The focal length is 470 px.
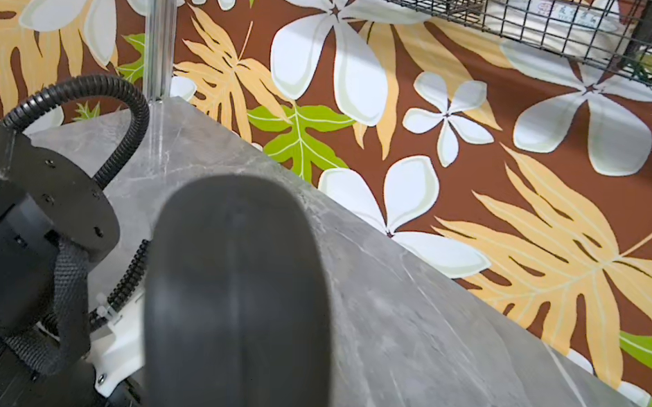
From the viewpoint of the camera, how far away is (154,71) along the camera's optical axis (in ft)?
2.542

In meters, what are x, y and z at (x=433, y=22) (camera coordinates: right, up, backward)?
(0.109, 0.183, -0.524)

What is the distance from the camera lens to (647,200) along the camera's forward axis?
48.2 cm

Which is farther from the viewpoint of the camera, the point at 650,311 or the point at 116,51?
the point at 116,51

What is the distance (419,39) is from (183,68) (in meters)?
0.422

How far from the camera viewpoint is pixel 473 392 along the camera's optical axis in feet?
1.545

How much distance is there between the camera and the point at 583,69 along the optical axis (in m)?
0.471

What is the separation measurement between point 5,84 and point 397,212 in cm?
56.8

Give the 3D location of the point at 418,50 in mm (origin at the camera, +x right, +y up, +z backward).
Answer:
(97, 161, -543)

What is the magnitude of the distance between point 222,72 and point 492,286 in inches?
18.25

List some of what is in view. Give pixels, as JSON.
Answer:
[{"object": "black handle", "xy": [238, 357]}]

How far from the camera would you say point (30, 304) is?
0.592 ft

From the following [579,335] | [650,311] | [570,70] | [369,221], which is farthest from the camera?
[369,221]

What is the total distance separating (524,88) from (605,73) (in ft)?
0.205

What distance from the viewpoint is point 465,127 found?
545 mm

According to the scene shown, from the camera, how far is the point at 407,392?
1.471ft

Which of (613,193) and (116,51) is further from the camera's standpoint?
(116,51)

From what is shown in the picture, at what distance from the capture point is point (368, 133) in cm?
61.3
